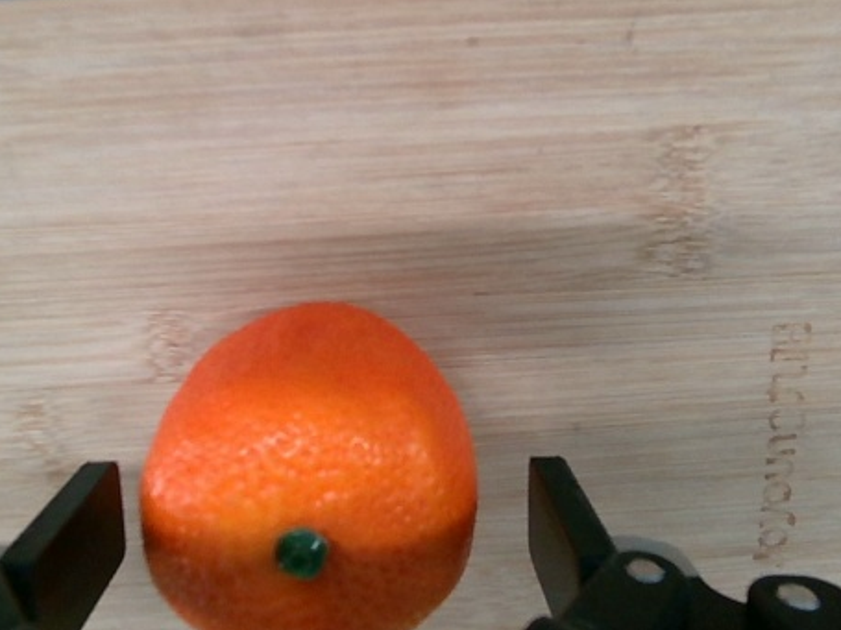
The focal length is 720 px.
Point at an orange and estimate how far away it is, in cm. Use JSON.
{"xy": [309, 484], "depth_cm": 12.0}
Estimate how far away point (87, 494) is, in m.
0.134
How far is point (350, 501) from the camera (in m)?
0.121
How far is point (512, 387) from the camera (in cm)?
17.7
